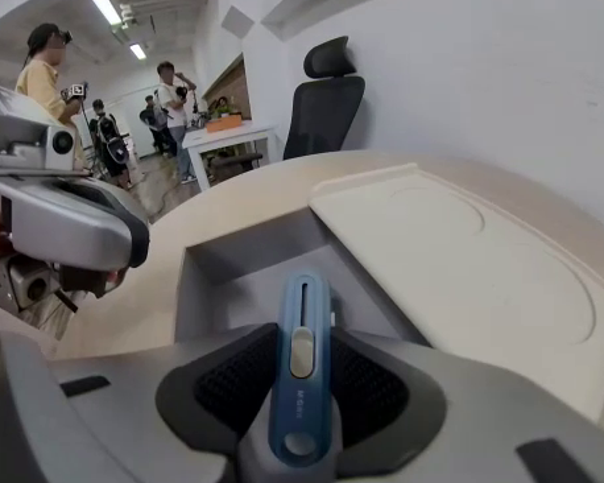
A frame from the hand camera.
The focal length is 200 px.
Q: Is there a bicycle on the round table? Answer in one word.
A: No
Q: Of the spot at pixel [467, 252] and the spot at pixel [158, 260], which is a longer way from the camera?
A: the spot at pixel [158, 260]
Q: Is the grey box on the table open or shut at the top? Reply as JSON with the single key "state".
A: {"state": "open"}
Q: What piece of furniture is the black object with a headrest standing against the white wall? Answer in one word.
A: Chair
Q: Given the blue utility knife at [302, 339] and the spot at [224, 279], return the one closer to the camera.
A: the blue utility knife
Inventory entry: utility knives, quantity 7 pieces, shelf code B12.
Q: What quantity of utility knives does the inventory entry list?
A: The entry lists 7 pieces.
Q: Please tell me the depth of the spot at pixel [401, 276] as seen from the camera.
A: 0.114 metres
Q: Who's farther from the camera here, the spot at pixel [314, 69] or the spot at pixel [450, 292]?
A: the spot at pixel [314, 69]
